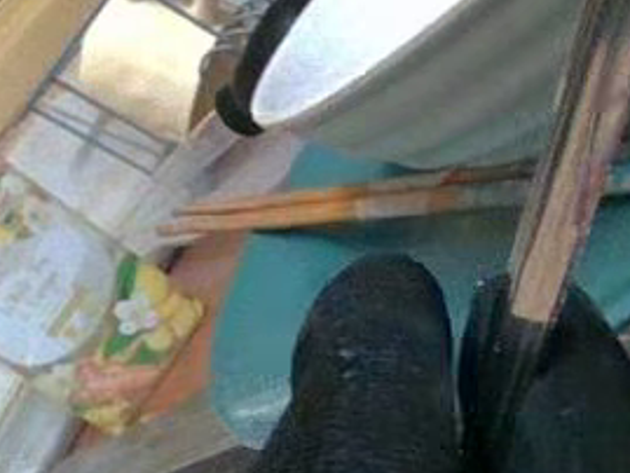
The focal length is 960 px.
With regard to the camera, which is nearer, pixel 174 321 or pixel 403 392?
pixel 403 392

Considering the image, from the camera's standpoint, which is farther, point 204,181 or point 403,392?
point 204,181

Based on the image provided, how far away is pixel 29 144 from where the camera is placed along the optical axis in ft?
1.94

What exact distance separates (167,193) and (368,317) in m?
0.46

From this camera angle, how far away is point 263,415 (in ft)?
0.70

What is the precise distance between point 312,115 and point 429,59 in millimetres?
30

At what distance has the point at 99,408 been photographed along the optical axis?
0.44 meters

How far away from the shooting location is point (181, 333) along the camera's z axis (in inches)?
17.57

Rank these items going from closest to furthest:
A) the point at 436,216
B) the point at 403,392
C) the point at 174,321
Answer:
the point at 403,392 < the point at 436,216 < the point at 174,321

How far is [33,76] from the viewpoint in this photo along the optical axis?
62.2 cm

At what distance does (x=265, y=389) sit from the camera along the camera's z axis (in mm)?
228

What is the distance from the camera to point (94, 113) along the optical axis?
0.57 meters

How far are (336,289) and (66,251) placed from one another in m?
0.36

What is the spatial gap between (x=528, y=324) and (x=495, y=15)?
0.09 meters

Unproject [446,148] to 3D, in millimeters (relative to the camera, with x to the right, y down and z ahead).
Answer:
(27, -18, 191)

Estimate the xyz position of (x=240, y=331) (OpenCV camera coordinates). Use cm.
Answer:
(-2.1, 2.7, 27.0)

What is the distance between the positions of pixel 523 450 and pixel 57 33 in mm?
624

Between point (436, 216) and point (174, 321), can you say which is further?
point (174, 321)

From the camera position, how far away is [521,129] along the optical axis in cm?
18.5

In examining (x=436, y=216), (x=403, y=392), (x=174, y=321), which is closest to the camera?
(x=403, y=392)

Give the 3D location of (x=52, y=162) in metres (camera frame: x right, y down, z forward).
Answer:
(-0.159, -0.044, 0.588)

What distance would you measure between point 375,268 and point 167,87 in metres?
0.46

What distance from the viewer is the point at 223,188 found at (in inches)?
18.59
